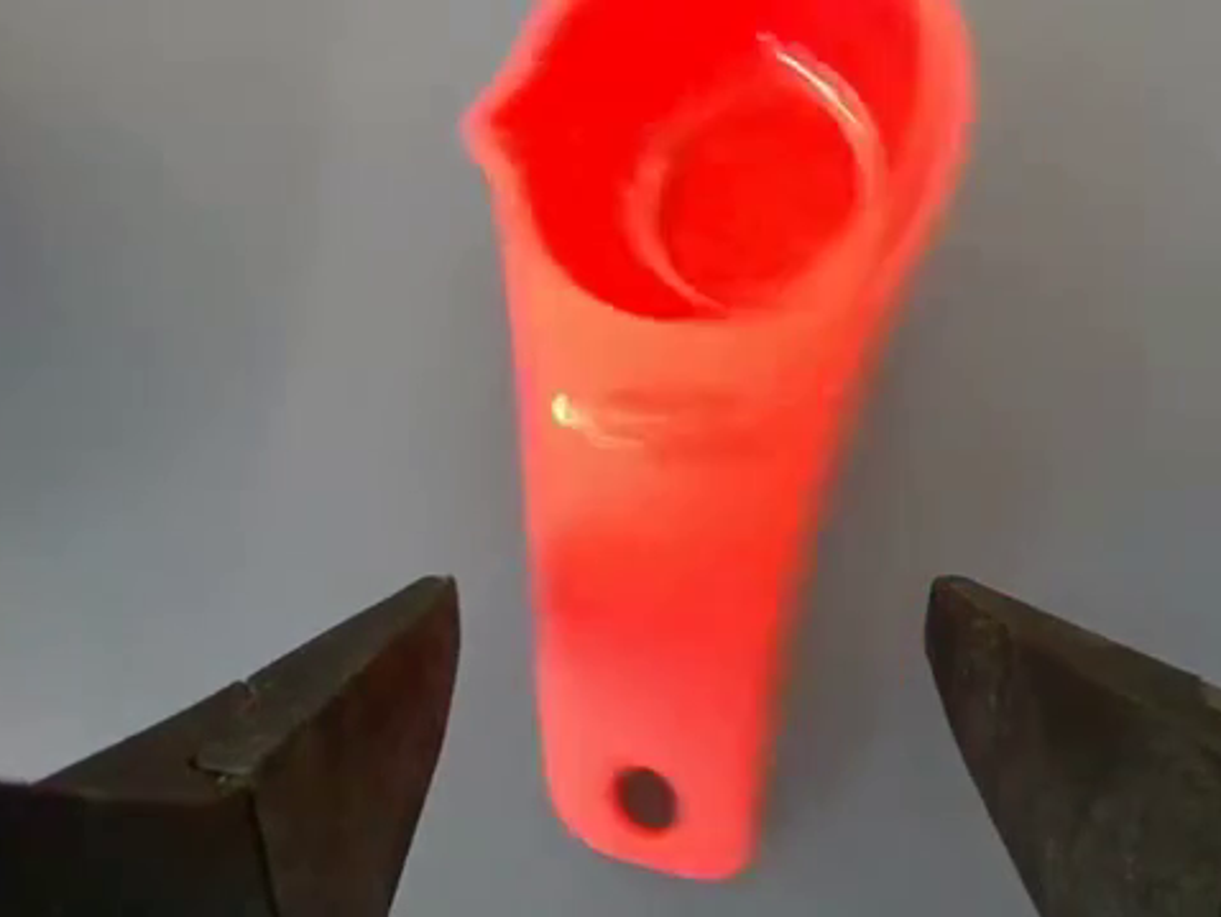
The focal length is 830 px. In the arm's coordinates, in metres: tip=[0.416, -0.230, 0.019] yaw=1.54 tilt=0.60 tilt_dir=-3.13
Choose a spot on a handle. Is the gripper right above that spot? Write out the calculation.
Handle: at (652, 637)
Spot straight below the gripper: (696, 612)
Error right in the picture ≈ -0.006 m
Error up in the picture ≈ -0.003 m
Picture right, in the arm's axes = (cos(yaw), sin(yaw)) = (cos(1.54), sin(1.54)) = (0.031, 1.000)
Picture up, in the arm's axes = (-sin(yaw), cos(yaw)) = (-1.000, 0.031)
Move = error right * picture right + error up * picture up = -0.006 * (0.031, 1.000) + (-0.003) * (-1.000, 0.031) = (0.003, -0.006) m
Target = tip + move = (0.416, -0.230) + (0.003, -0.006) = (0.419, -0.236) m
Length of the move = sqrt(0.003^2 + (-0.006)^2) = 0.007 m
Lined up (within 0.02 m)? 0.007 < 0.02, so yes
